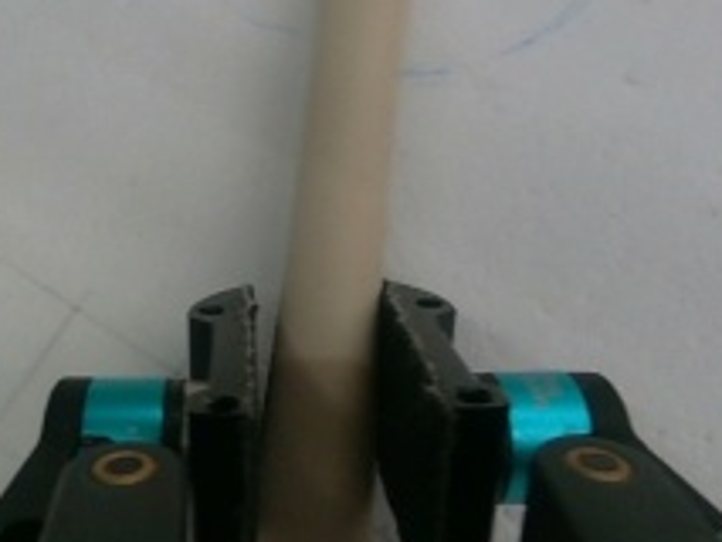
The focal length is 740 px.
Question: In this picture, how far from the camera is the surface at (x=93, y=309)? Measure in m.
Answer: 0.110 metres.

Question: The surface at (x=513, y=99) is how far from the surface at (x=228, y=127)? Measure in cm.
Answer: 4.7 centimetres.

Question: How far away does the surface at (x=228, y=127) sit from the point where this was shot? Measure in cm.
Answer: 12.3 centimetres.

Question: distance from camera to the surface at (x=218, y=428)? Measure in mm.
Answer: 68 millimetres.

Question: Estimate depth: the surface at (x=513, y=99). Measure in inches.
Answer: 5.1 inches.

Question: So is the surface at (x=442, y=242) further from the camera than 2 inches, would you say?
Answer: Yes.

